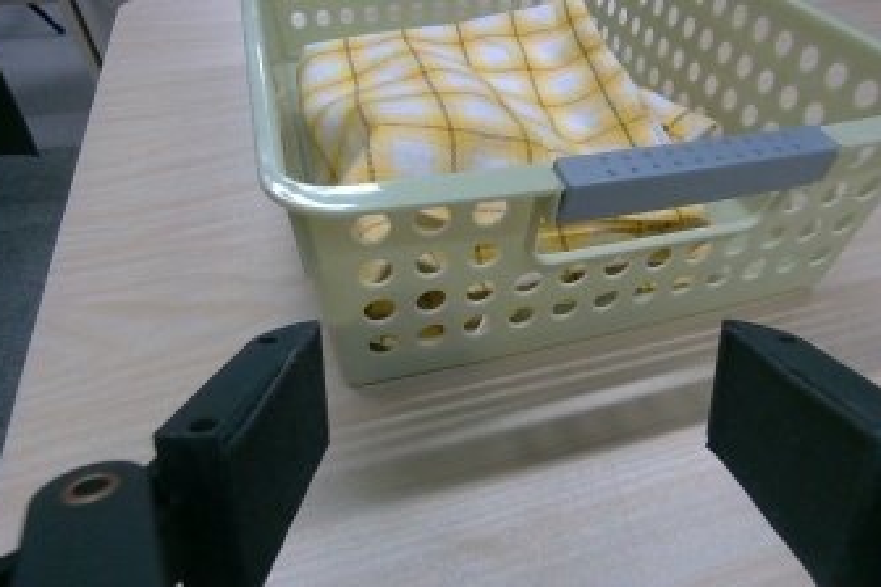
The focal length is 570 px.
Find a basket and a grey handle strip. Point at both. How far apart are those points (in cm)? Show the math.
Basket: pixel (782, 226), depth ≈ 18.9 cm
Grey handle strip: pixel (638, 179), depth ≈ 13.4 cm
Gap across the image ≈ 6.4 cm
Depth gap = 18.9 − 13.4 = 5.5 cm
Distance = √(gap across the image² + depth gap²) = √(6.4² + 5.5²) = 8.4 cm
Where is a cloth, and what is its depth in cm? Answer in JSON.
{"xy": [557, 93], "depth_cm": 27.3}
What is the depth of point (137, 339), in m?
0.20
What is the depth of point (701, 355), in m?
0.20
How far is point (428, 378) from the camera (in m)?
0.19
